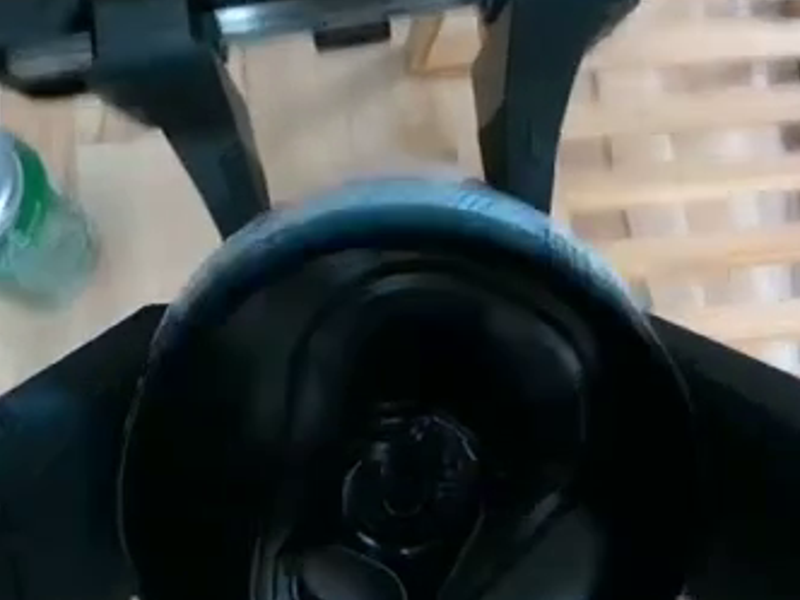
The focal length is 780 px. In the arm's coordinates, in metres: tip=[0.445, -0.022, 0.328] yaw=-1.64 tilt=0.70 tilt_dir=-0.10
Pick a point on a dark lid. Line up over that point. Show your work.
Dark lid: at (401, 415)
Going straight down, the gripper lands at: (413, 344)
Gap right in the picture ≈ -0.005 m
Gap up in the picture ≈ -0.012 m
Picture right, in the arm's axes = (cos(yaw), sin(yaw)) = (cos(-1.64), sin(-1.64)) = (-0.069, -0.998)
Picture up, in the arm's axes = (-sin(yaw), cos(yaw)) = (0.998, -0.069)
Move = gap right · picture right + gap up · picture up = -0.005 · (-0.069, -0.998) + (-0.012) · (0.998, -0.069) = (-0.012, 0.006) m
Target = tip + move = (0.445, -0.022) + (-0.012, 0.006) = (0.433, -0.016) m
Length of the move = √((-0.012)² + 0.006²) = 0.013 m
Lined up before moving (within 0.02 m)? 0.013 < 0.02, so yes
